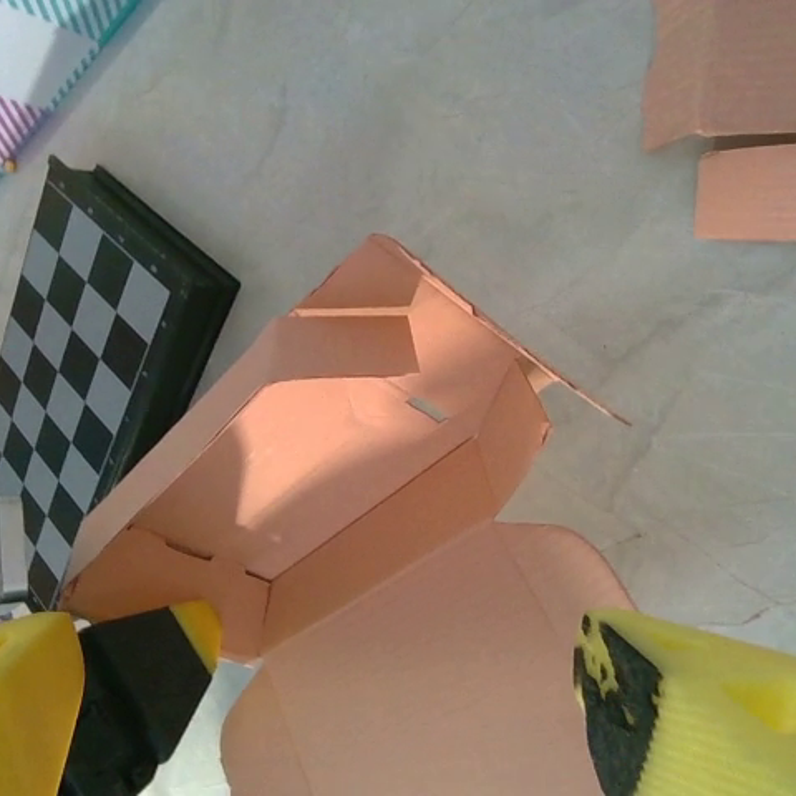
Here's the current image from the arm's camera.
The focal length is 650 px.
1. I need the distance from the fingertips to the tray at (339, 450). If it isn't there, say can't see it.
Close to 17.7 cm.
